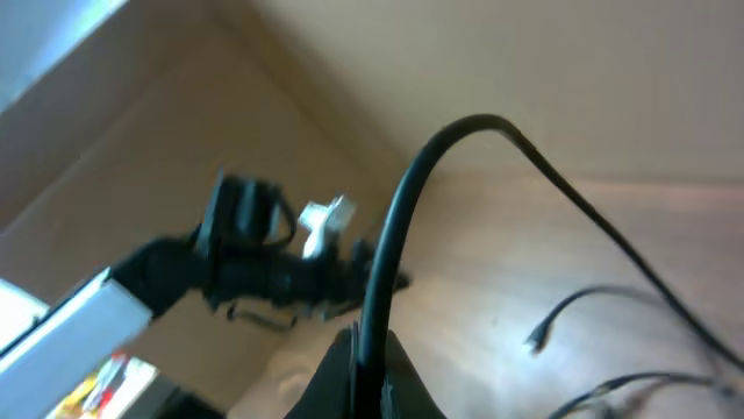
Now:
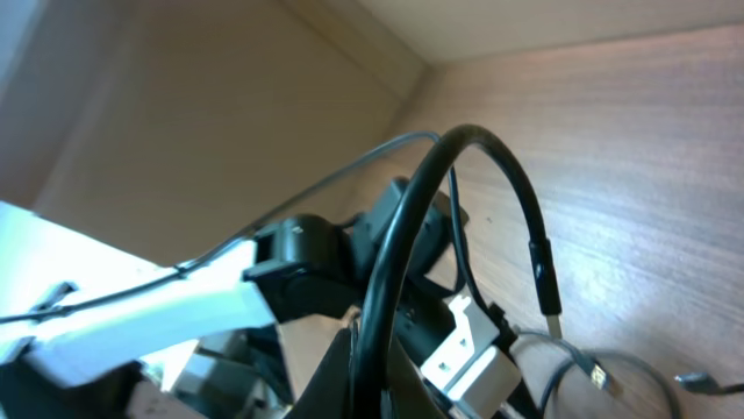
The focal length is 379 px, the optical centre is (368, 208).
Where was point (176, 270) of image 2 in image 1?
moved
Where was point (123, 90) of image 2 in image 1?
[128, 147]
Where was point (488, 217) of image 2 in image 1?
[493, 321]
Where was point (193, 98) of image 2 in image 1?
[197, 166]
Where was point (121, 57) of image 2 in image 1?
[135, 117]
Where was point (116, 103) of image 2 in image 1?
[117, 158]
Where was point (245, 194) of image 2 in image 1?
hidden
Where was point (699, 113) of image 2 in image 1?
[688, 245]
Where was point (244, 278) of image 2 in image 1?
moved
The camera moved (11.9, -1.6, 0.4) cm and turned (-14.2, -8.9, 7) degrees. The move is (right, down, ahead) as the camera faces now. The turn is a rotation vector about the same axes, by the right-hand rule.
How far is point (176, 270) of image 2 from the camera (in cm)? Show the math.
Same point in image 1: it moved, so can't triangulate
Estimated depth ≈ 29.3 cm
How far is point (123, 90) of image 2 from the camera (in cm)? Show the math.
Same point in image 1: (128, 147)
Lens distortion: small
Corrected for the turn = (128, 147) rotated by (14.2, 8.9, -7) degrees = (181, 81)
Disparity in x = 181 - 123 = 58 px
Pixels from centre = 181 - 368 = -187 px
Depth = (focal length × move right - pixels from centre × move ahead) / disparity = (379 × 11.9 - (-187) × 0.4) / 58 = (4510.1 - (-74.8)) / 58 = 4584.9 / 58 = 79.0 cm
